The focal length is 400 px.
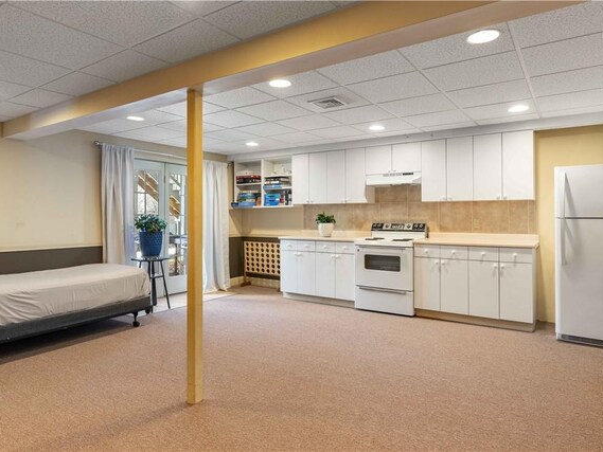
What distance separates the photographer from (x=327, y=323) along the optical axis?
15.4ft

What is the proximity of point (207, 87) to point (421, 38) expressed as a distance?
148 cm

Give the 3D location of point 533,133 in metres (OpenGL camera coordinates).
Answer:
(2.66, 1.06, -4.57)

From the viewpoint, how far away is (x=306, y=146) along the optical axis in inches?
243

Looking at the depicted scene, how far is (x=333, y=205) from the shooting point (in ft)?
21.0

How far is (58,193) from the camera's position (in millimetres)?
4922

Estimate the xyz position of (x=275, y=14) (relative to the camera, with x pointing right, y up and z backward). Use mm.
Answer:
(-145, 1160, -2186)

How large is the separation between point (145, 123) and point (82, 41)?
85.5 inches

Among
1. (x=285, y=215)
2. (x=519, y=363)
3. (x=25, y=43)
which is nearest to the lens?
(x=25, y=43)

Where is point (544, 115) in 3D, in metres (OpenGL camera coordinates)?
(2.64, 1.20, -4.33)

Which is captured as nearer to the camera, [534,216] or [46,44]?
[46,44]

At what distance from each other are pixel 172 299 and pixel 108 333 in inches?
68.9

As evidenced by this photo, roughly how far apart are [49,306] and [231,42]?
9.88 ft

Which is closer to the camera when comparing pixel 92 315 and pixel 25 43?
pixel 25 43

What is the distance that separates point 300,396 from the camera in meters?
2.79

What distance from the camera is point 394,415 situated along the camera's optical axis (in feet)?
8.27

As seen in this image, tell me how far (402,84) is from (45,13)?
8.12ft

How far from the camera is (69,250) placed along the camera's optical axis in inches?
196

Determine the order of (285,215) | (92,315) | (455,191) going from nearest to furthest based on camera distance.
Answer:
(92,315)
(455,191)
(285,215)

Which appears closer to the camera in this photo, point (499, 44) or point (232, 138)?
point (499, 44)

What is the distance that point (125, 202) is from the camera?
17.7 feet

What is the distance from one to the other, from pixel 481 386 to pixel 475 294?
5.77 ft

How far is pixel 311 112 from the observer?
13.6ft
